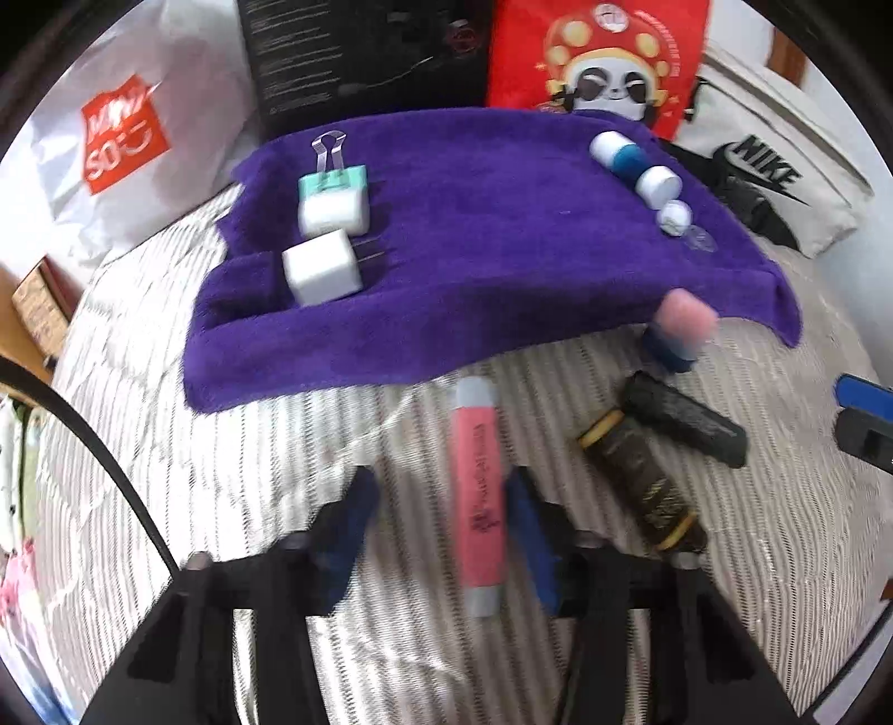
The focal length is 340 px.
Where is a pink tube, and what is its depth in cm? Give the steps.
Pixel: (479, 496)
Edge pixels: (453, 497), (503, 496)
Size in pixels = √((503 − 453)² + (497 − 496)²) = 50 px
Real size ≈ 1.7 cm
Distance from the camera = focal length × real size ÷ size in pixels = 340 × 1.7 ÷ 50 = 11.6 cm
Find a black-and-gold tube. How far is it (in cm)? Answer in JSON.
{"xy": [641, 485], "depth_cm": 11.2}
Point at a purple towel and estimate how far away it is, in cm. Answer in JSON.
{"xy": [475, 251], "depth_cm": 17.1}
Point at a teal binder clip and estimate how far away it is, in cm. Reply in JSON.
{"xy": [331, 178], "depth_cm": 18.1}
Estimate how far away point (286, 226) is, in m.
0.179
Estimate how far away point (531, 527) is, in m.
0.088
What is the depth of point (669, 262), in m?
0.175
